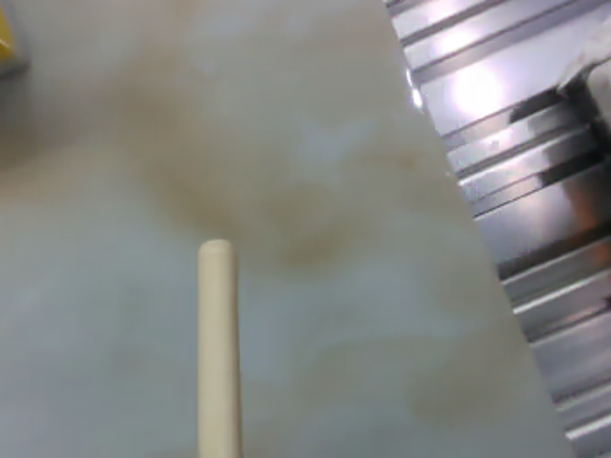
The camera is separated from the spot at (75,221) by 403 mm.
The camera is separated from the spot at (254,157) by 405 mm.
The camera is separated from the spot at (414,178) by 409 mm.
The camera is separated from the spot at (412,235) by 409 mm.
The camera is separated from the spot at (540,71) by 412 mm.
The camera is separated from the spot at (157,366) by 407 mm.
